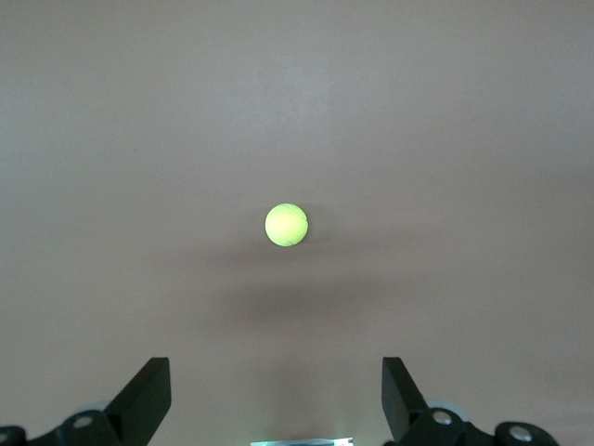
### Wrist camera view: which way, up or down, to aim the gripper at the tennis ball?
It's up.

